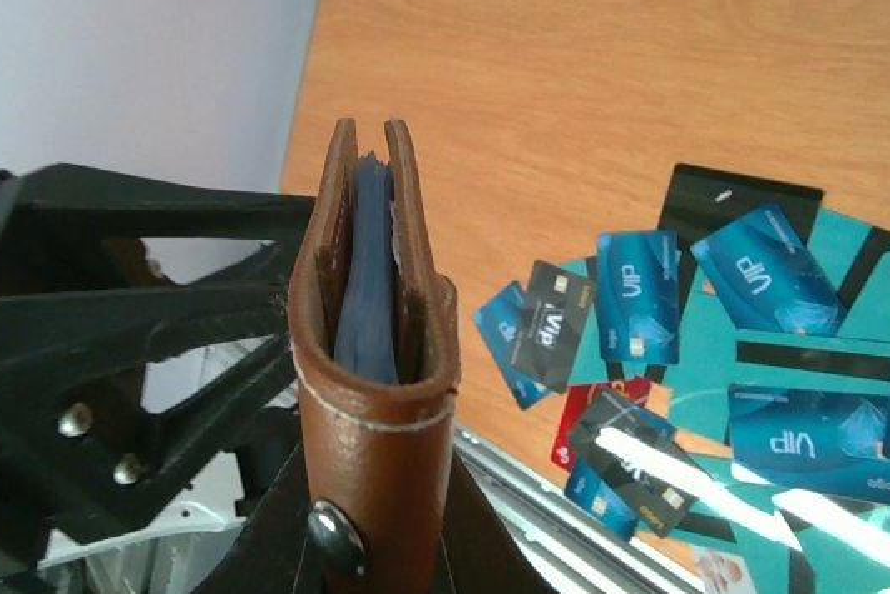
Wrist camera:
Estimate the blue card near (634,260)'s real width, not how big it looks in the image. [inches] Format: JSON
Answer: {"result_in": 2.0}
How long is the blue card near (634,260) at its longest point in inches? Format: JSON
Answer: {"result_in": 3.3}
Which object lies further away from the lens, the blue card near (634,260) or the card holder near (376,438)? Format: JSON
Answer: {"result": "blue card"}
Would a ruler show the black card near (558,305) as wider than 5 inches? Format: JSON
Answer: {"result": false}
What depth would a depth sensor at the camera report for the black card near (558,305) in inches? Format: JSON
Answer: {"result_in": 18.5}
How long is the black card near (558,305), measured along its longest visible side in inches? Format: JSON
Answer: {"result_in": 3.3}
